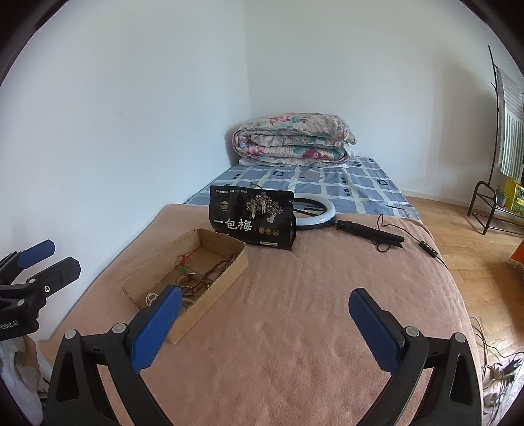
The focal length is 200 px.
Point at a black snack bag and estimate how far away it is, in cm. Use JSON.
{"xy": [253, 216], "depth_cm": 52.0}
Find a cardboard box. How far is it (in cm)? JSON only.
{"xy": [212, 247], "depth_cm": 51.6}
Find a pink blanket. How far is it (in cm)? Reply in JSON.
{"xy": [279, 352], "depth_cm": 28.7}
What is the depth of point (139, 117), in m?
0.530
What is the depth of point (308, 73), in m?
1.224
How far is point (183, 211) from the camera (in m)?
0.724
